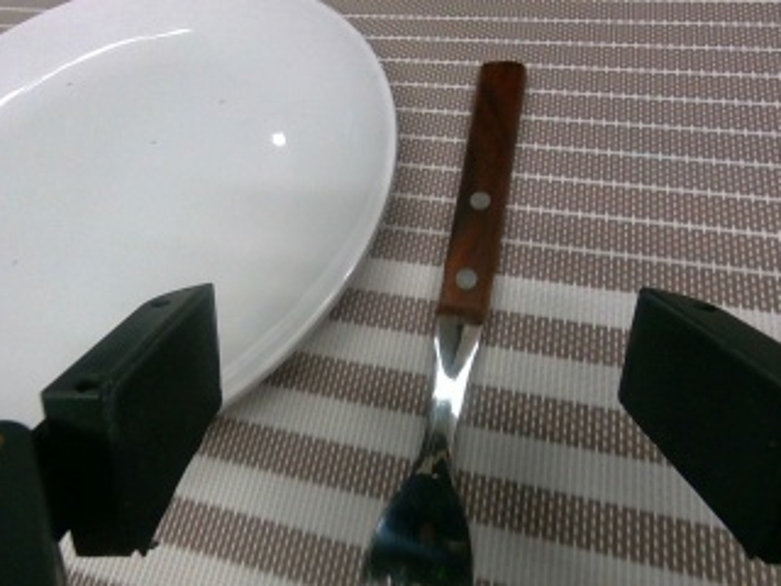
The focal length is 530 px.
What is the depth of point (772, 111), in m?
0.17
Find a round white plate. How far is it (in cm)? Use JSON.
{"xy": [142, 152], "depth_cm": 19.8}
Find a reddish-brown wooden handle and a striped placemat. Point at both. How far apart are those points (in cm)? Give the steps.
Reddish-brown wooden handle: at (474, 250), depth ≈ 15.2 cm
Striped placemat: at (701, 179), depth ≈ 16.1 cm
Offset across the image ≈ 7.5 cm
Depth offset = 16.1 − 15.2 = 0.9 cm
Distance = √(offset across the image² + depth offset²) = √(7.5² + 0.9²) = 7.6 cm
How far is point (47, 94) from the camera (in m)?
0.22
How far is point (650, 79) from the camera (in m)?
0.18
